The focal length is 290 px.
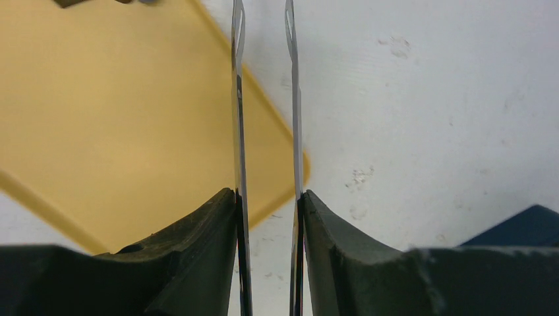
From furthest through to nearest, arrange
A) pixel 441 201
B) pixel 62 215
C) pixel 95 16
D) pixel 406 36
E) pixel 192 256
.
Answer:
pixel 441 201 → pixel 406 36 → pixel 62 215 → pixel 95 16 → pixel 192 256

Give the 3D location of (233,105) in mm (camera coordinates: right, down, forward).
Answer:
(-40, -52, 259)

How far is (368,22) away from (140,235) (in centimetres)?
30.5

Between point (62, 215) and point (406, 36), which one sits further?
point (406, 36)

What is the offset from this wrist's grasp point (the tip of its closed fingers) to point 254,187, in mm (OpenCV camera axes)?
(-19, 10, 148)

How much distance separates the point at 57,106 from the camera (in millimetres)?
230

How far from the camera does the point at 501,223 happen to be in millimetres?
416

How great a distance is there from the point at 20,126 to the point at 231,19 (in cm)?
19.3

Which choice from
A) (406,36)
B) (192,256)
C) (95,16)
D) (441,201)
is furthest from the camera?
(441,201)

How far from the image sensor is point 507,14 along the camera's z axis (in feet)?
0.987

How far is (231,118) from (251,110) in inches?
0.81

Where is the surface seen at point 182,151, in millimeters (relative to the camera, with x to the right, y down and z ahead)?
(-89, -9, 267)

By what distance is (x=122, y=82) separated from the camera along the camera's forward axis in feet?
0.773

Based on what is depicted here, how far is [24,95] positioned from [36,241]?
13.8cm

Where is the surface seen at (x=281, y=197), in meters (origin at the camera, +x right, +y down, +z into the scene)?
(0.004, 0.038, 0.308)

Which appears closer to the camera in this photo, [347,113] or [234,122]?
[234,122]

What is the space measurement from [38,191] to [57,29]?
0.139 m

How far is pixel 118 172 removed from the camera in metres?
0.260

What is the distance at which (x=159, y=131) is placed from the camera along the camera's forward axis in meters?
0.256

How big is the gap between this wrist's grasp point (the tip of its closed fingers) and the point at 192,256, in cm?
7.9

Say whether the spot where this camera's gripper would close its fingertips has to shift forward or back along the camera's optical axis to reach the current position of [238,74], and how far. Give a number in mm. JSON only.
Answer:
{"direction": "forward", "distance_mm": 103}

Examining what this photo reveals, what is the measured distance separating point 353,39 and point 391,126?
0.104 meters

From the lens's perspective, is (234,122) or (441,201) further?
(441,201)

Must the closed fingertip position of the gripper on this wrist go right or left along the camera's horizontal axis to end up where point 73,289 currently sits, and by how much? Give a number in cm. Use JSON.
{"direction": "left", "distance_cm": 2.1}

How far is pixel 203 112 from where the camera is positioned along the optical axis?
0.851 ft

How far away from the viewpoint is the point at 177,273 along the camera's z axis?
6.3cm

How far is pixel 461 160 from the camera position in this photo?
0.357 metres
